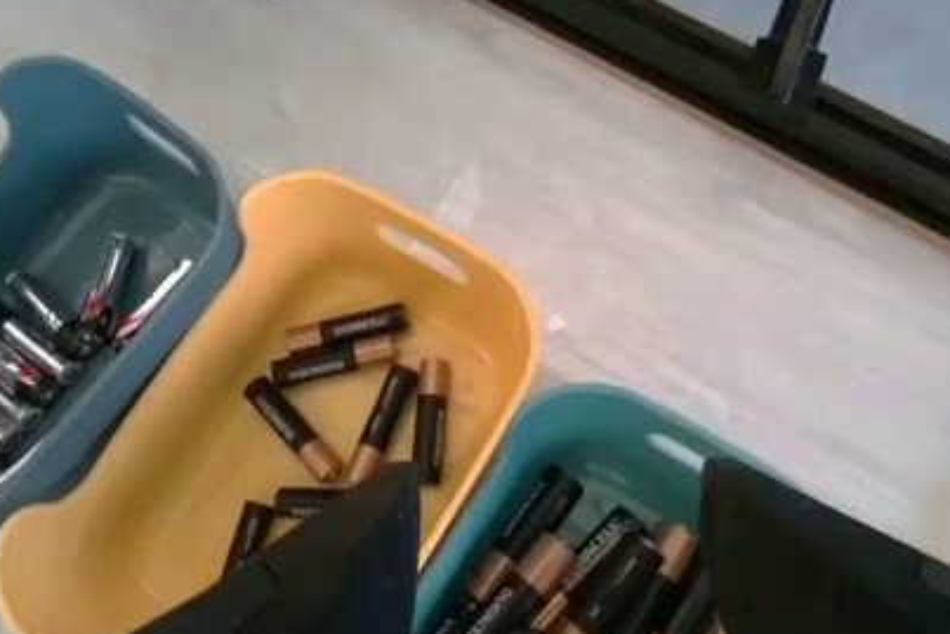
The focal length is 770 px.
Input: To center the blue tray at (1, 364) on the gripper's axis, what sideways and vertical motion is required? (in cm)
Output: The in-plane displacement from the gripper axis to the blue tray at (1, 364) amounts to 18.8 centimetres to the left and 3.8 centimetres down.
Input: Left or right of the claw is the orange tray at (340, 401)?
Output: For the orange tray at (340, 401), it's left.
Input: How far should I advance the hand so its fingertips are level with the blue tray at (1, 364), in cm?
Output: 16.1 centimetres forward.
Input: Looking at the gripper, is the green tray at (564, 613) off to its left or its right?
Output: Right!
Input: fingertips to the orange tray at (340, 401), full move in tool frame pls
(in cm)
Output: Move 6.3 centimetres to the left, 4.7 centimetres down and 15.0 centimetres forward.
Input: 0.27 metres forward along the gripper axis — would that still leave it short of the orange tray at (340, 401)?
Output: no
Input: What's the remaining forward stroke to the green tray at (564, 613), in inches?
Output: Close to 3.8 inches.
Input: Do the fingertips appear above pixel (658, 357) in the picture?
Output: No.
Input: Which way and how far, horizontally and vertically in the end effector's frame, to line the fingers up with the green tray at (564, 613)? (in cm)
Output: The in-plane displacement from the gripper axis to the green tray at (564, 613) amounts to 1.2 centimetres to the right and 9.6 centimetres down.
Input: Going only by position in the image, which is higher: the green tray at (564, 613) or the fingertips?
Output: In the image, the fingertips appear higher than the green tray at (564, 613).
